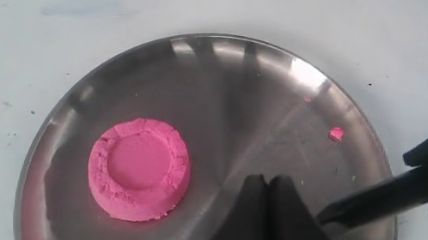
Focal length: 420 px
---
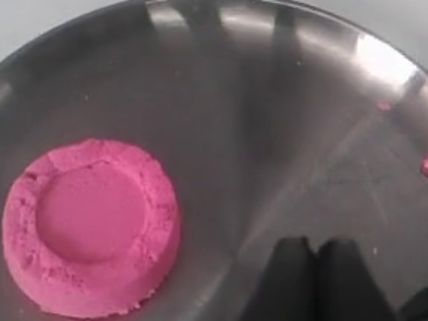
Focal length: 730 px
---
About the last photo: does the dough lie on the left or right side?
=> left
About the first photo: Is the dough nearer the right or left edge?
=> left
